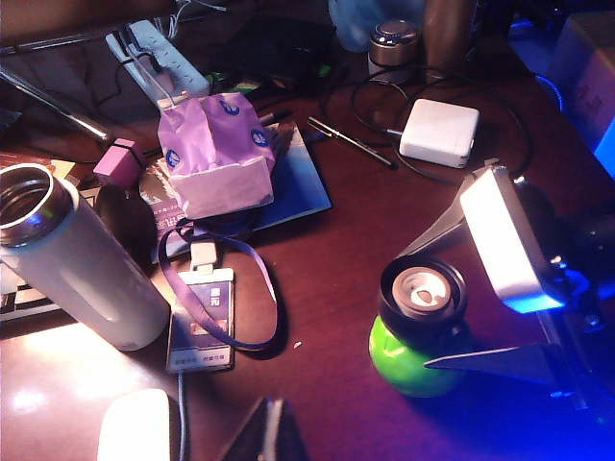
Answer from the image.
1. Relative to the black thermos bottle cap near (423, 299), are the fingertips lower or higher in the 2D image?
In the 2D image, the fingertips appear lower than the black thermos bottle cap near (423, 299).
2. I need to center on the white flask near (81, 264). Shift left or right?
Pretty sure it's left.
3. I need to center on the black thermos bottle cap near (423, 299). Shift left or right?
Pretty sure it's right.
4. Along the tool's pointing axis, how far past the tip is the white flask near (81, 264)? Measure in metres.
About 0.195 metres, forward only.
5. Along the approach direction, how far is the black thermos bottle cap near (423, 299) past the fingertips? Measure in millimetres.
About 184 millimetres along the axis.
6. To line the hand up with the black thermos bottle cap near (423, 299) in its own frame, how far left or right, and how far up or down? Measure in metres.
Move 0.084 metres to the right and 0.113 metres down.
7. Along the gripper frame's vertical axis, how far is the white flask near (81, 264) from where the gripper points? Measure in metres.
The up/down move of the end effector in its own frame that lines it up with the white flask near (81, 264) is 0.092 metres down.
